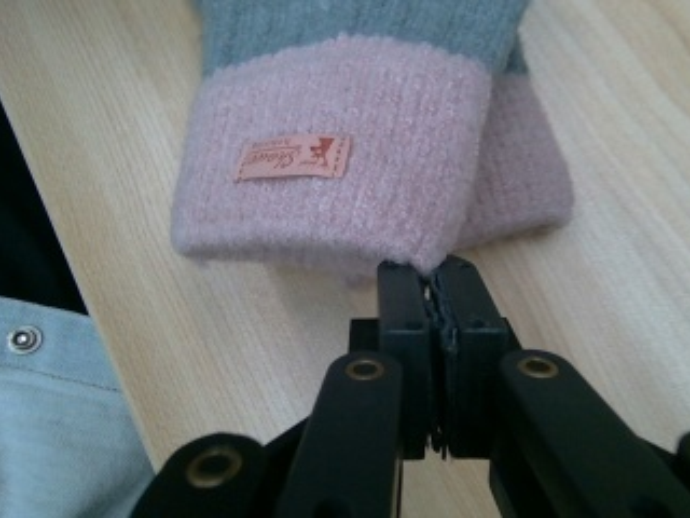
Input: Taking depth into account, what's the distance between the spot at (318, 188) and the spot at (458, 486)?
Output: about 0.099 metres
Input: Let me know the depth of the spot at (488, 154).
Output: about 0.148 metres
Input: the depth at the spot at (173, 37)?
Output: about 0.182 metres
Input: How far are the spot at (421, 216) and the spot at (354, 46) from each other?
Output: about 0.064 metres
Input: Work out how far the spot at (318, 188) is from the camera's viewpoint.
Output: about 0.122 metres
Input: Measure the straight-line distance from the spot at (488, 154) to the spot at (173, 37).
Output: about 0.126 metres
